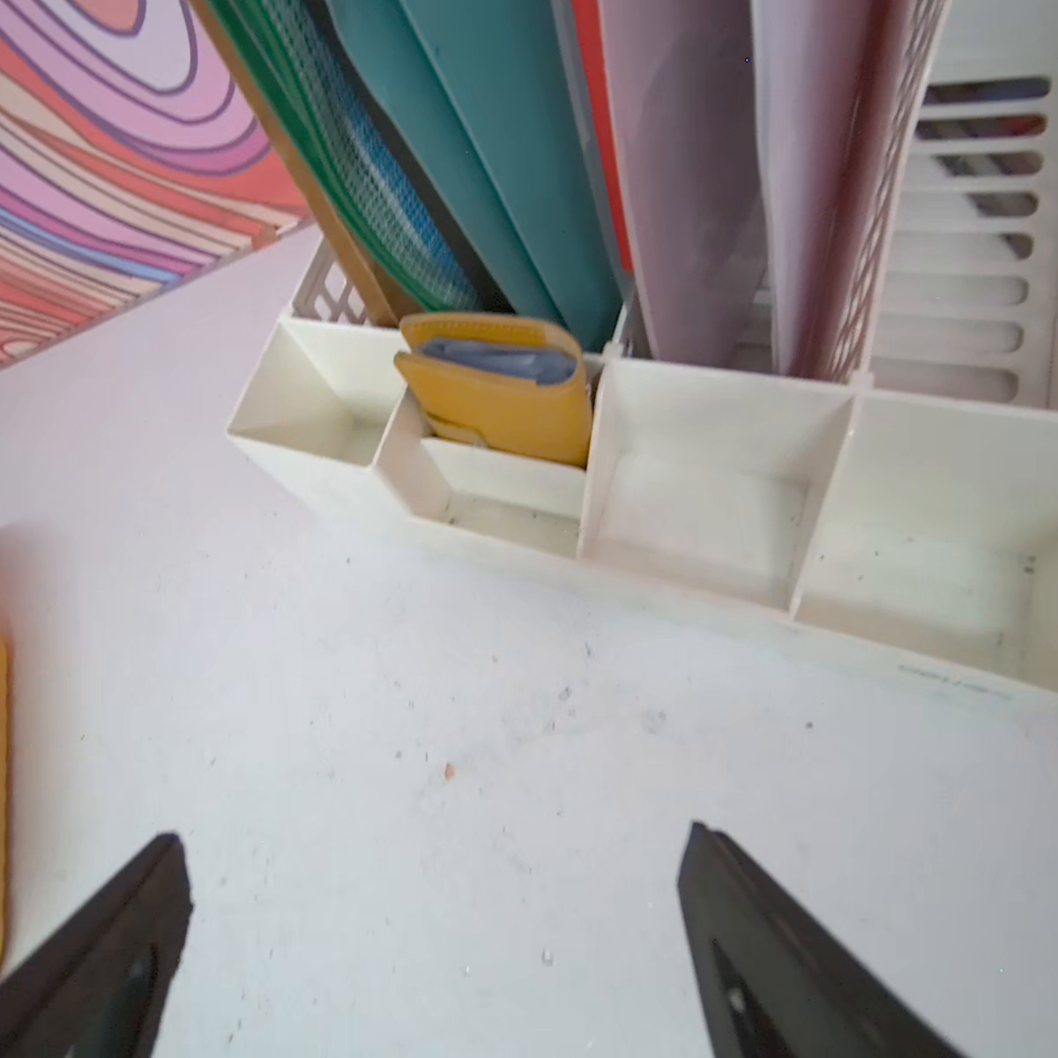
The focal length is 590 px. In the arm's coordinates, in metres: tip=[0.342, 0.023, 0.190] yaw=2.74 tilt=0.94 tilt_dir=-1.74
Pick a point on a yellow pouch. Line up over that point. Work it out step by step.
Yellow pouch: pixel (496, 386)
Spot straight below the gripper: (577, 846)
Gap right in the image ≈ -0.006 m
Gap up in the image ≈ 0.140 m
Image right, in the arm's axes = (cos(yaw), sin(yaw)) = (cos(2.74), sin(2.74)) = (-0.920, 0.391)
Image up, in the arm's axes = (-sin(yaw), cos(yaw)) = (-0.391, -0.920)
Move = gap right × image right + gap up × image up = -0.006 × (-0.920, 0.391) + 0.140 × (-0.391, -0.920) = (-0.049, -0.131) m
Goal = tip + move = (0.342, 0.023) + (-0.049, -0.131) = (0.293, -0.108) m
Distance to move = √((-0.049)² + (-0.131)²) = 0.140 m
Lined up already (within 0.02 m)? 0.140 ≥ 0.02, so no
